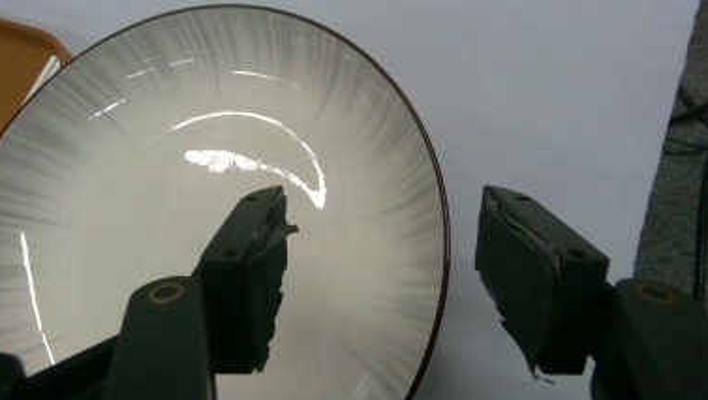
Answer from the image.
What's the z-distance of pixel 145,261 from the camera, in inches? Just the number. 6.4
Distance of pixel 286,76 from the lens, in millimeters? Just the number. 159
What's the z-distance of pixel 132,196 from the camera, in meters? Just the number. 0.169
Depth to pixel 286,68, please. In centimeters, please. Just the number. 15.8
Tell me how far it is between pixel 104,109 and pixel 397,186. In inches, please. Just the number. 5.0
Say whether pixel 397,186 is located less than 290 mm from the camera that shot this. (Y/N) Y
